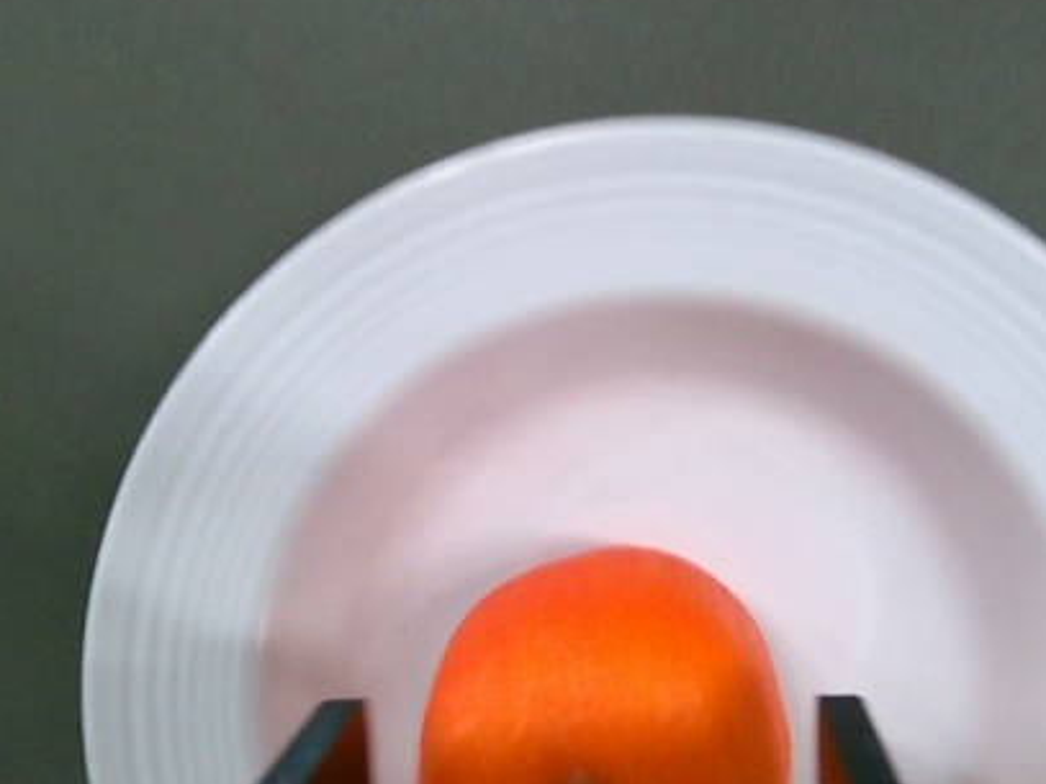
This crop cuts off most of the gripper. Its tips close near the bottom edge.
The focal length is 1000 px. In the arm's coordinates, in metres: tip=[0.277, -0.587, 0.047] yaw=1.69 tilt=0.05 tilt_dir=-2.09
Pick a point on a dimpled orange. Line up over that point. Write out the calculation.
Dimpled orange: pixel (605, 749)
Going straight down, the gripper lands at: (595, 780)
Gap right in the picture ≈ 0.003 m
Gap up in the picture ≈ 0.012 m
Picture right, in the arm's axes = (cos(yaw), sin(yaw)) = (cos(1.69), sin(1.69)) = (-0.119, 0.993)
Picture up, in the arm's axes = (-sin(yaw), cos(yaw)) = (-0.993, -0.119)
Move = gap right · picture right + gap up · picture up = 0.003 · (-0.119, 0.993) + 0.012 · (-0.993, -0.119) = (-0.012, 0.002) m
New position = tip + move = (0.277, -0.587) + (-0.012, 0.002) = (0.265, -0.585) m
Distance to move = √((-0.012)² + 0.002²) = 0.012 m
Lined up before the move (within 0.02 m)? 0.012 < 0.02, so yes
